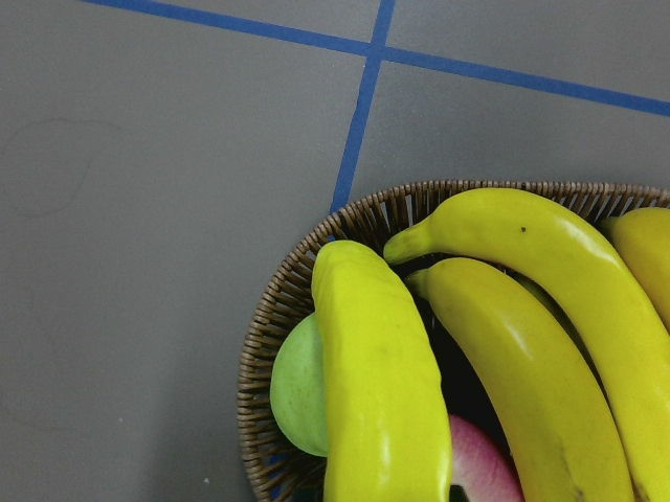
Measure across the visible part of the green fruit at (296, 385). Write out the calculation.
Actual span ≈ 5.3 cm
Edges: (293, 328), (300, 449)
Span in the image = √((300 − 293)² + (449 − 328)²) = 121 px
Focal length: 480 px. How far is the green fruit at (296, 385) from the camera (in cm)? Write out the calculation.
Depth = focal length × actual span / span in the image = 480 × 5.3 / 121 = 21.0 cm
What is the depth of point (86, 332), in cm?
30.5
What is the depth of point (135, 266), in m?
0.311
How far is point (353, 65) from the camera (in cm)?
32.8
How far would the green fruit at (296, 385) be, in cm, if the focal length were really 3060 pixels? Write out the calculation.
Depth = focal length × actual span / span in the image = 3060 × 5.3 / 121 = 134.0 cm
